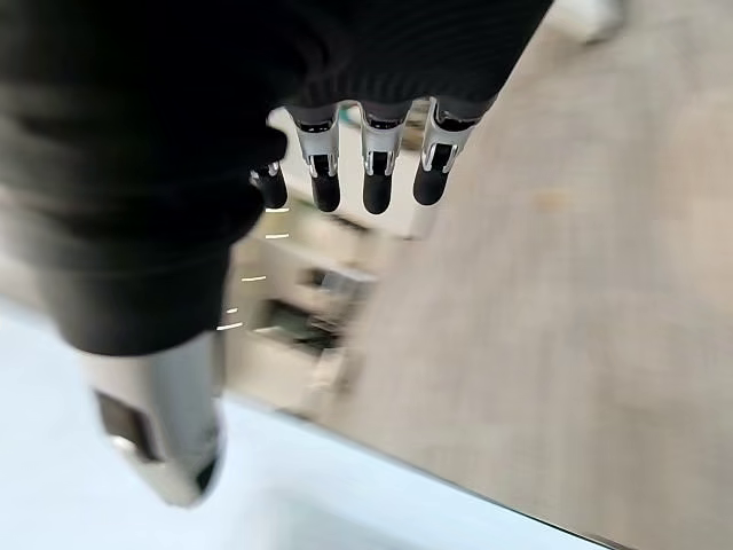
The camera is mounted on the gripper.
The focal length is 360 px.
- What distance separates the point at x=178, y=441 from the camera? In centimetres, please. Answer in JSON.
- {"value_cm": 8.1}
